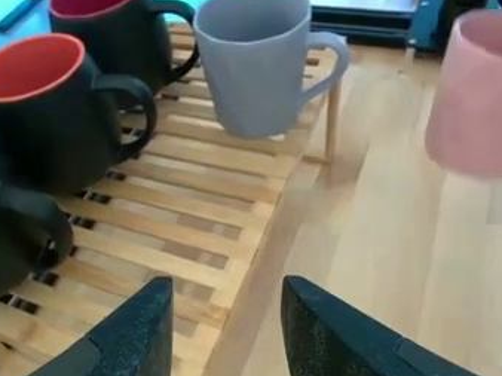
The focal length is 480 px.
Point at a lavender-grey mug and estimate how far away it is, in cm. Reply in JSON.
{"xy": [254, 58], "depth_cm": 34.5}
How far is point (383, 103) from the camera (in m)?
0.664
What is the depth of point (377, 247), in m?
0.520
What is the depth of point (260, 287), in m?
0.516
